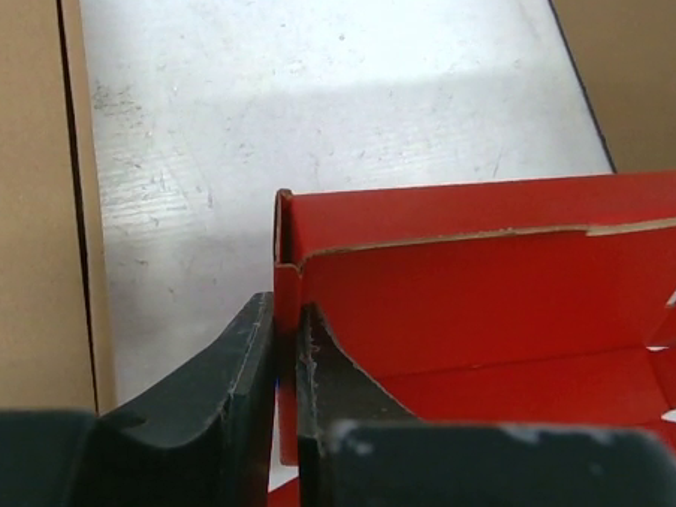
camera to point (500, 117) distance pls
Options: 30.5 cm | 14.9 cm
30.5 cm
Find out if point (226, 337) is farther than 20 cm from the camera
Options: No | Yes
No
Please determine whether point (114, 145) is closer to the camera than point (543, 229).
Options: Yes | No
No
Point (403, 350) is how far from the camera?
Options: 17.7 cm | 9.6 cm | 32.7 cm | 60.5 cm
17.7 cm
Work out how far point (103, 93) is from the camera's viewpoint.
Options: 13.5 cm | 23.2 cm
23.2 cm
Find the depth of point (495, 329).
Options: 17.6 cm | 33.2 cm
17.6 cm
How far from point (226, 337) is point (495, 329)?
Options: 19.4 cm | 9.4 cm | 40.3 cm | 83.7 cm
9.4 cm
